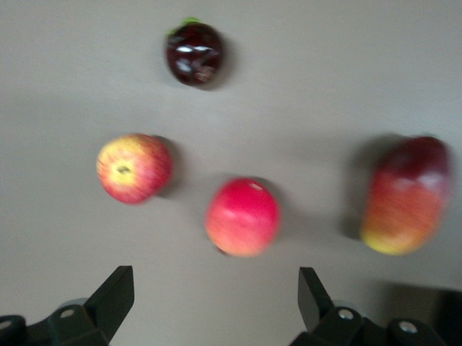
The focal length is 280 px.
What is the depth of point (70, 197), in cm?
36.6
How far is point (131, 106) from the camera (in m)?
0.33
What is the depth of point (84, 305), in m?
0.12
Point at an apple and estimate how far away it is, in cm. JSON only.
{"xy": [133, 163], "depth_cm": 27.6}
